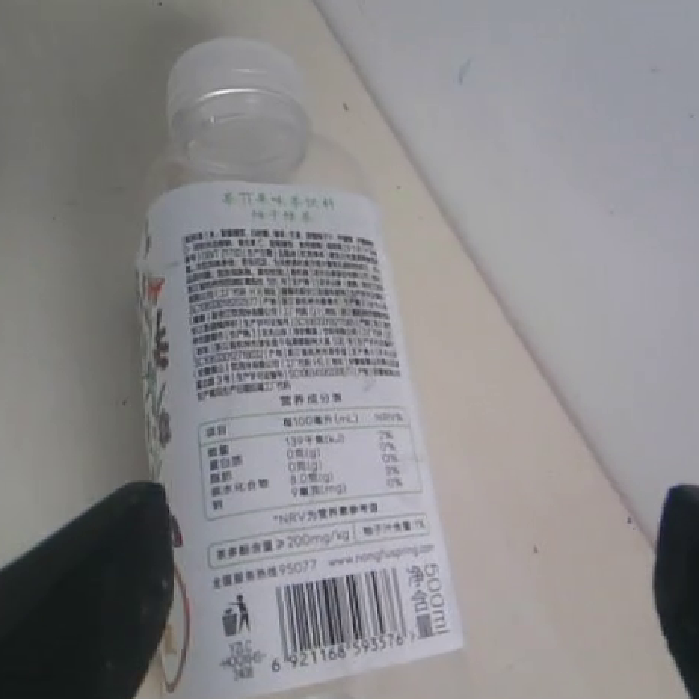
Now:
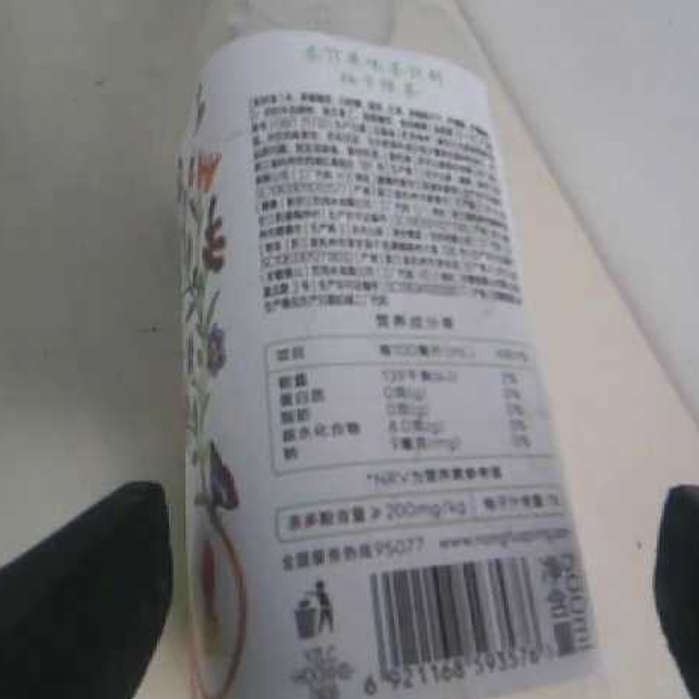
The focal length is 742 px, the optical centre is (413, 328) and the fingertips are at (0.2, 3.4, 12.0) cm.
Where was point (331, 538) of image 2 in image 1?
[247, 563]
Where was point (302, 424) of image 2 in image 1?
[226, 483]
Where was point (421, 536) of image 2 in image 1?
[314, 558]
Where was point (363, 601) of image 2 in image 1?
[271, 607]
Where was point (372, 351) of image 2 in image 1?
[277, 424]
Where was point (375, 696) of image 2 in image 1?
[279, 673]
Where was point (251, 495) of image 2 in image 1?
[190, 536]
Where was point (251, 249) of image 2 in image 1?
[186, 353]
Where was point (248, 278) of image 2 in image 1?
[185, 374]
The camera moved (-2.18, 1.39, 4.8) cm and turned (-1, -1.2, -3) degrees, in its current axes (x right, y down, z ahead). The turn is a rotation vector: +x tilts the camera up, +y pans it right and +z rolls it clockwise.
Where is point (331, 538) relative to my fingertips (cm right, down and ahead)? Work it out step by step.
In image 1: (247, 563)
Lens distortion: small
Without the rotation = (247, 563) rotated by (1, 1.2, 3) degrees = (252, 539)
Parallax in x = 252 - 331 = -79 px
Pixels from centre = 252 - 413 = -161 px
Depth = (focal length * move right - pixels from centre * move ahead) / parallax = (742 * (-2.18) - (-161) * 4.8) / (-79) = (-1617.56 - (-772.8)) / (-79) = -844.76 / (-79) = 10.7 cm
Right of the camera = (x - centre x) * depth / focal length = (331 - 413) * 10.7 / 742 = -1.2 cm
Down from the camera = (y - centre y) * depth / focal length = (538 - 328) * 10.7 / 742 = 3.0 cm
From the fingertips = (right, down, depth) - fingertips = (-1.2, 3.0, 10.7) - (0.2, 3.4, 12.0) = (-1.4, -0.4, -1.3) cm
If I closed now, would that point be between the fingertips? yes
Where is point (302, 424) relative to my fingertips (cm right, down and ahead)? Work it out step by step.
In image 1: (226, 483)
Lens distortion: small
Without the rotation = (226, 483) rotated by (1, 1.2, 3) degrees = (236, 459)
Parallax in x = 236 - 302 = -66 px
Pixels from centre = 236 - 413 = -177 px
Depth = (focal length * move right - pixels from centre * move ahead) / parallax = (742 * (-2.18) - (-177) * 4.8) / (-66) = (-1617.56 - (-849.6)) / (-66) = -767.96 / (-66) = 11.6 cm
Right of the camera = (x - centre x) * depth / focal length = (302 - 413) * 11.6 / 742 = -1.7 cm
Down from the camera = (y - centre y) * depth / focal length = (424 - 328) * 11.6 / 742 = 1.5 cm
From the fingertips = (right, down, depth) - fingertips = (-1.7, 1.5, 11.6) - (0.2, 3.4, 12.0) = (-1.9, -1.9, -0.4) cm
If I closed now, would that point be between the fingertips? maybe
